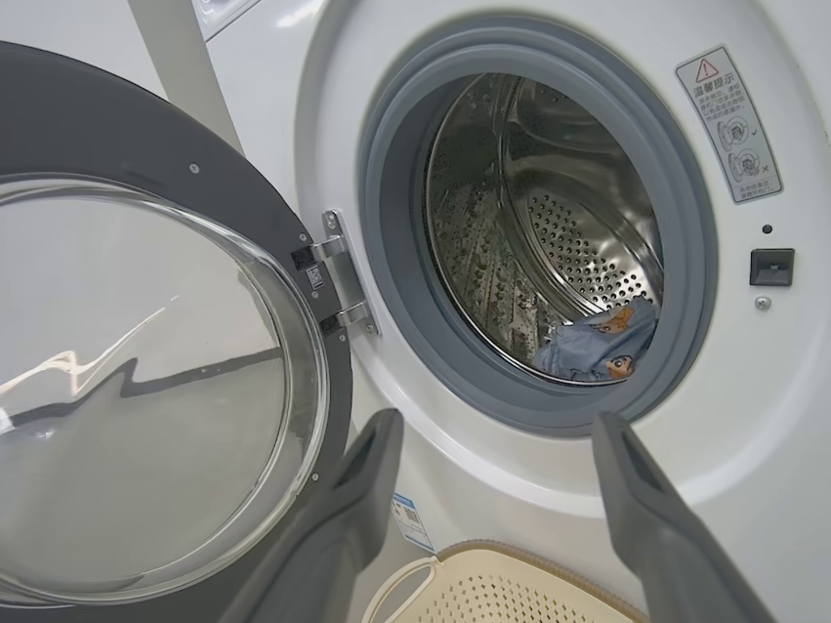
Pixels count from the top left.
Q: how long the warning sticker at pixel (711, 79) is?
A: 80 mm
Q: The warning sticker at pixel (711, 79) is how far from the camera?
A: 246 mm
